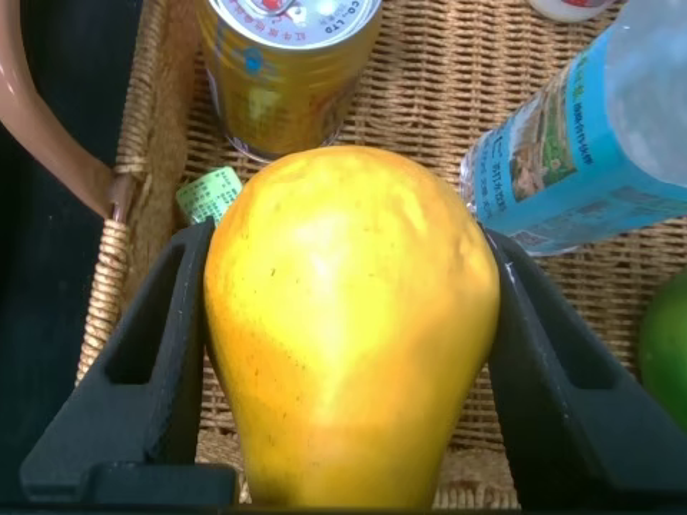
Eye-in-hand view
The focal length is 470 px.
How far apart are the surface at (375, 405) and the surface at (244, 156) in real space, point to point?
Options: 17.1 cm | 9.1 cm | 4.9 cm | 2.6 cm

17.1 cm

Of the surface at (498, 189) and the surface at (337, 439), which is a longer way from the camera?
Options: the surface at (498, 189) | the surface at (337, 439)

the surface at (498, 189)

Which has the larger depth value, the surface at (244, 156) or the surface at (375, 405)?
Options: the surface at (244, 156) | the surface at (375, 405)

the surface at (244, 156)

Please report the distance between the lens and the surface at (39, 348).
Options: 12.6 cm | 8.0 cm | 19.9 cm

19.9 cm

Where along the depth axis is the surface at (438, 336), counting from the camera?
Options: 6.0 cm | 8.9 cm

8.9 cm

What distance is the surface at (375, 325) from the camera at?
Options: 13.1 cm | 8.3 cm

8.3 cm

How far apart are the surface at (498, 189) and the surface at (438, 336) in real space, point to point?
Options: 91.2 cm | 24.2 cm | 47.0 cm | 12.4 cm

12.4 cm

